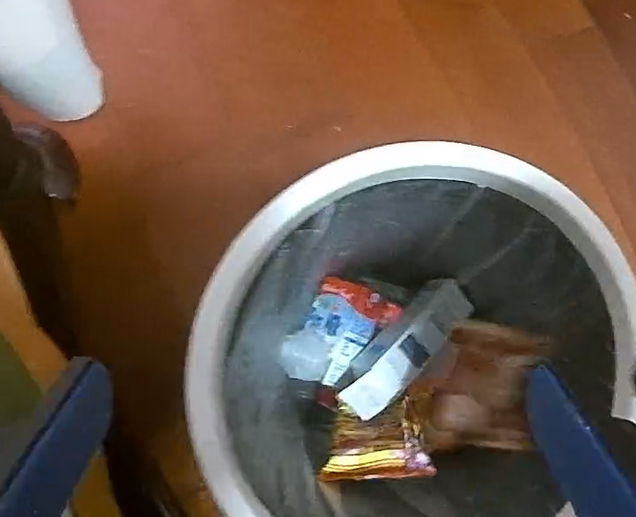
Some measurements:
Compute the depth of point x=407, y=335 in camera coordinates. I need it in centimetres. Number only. 42.7
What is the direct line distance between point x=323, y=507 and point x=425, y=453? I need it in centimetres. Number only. 9.0
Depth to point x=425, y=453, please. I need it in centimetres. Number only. 35.7
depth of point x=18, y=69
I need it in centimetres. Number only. 40.0
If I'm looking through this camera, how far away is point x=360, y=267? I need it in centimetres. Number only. 45.5
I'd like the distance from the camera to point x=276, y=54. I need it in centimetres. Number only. 56.0
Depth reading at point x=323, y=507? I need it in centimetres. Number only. 30.4
